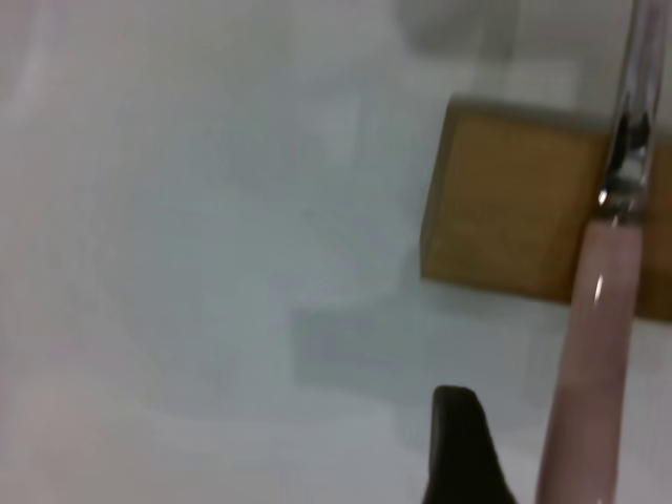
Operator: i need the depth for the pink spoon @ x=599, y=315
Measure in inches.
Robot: It's 4.9 inches away.
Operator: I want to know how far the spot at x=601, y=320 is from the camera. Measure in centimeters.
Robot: It's roughly 12.4 centimeters from the lens.
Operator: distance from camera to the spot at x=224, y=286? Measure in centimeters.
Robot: About 16.7 centimeters from the camera.
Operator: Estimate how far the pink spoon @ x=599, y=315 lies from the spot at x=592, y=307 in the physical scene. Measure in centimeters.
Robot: The distance is about 0.2 centimeters.
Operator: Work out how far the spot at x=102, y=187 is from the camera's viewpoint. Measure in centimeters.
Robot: Its depth is about 16.3 centimeters.
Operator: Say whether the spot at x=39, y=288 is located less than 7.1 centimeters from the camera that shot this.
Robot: nope
